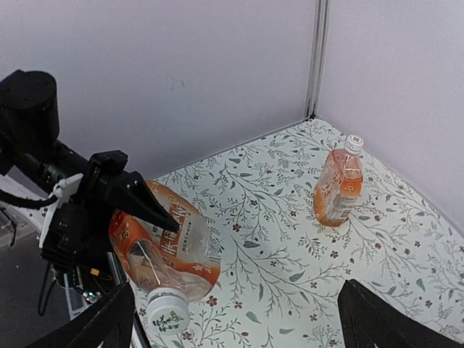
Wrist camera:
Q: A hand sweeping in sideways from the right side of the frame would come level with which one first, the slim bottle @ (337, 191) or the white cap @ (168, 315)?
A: The slim bottle.
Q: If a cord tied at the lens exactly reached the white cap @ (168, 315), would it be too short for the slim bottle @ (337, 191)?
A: Yes.
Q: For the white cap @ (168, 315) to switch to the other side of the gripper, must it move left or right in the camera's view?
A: Right.
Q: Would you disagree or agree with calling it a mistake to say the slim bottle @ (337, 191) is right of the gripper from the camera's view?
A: Disagree.
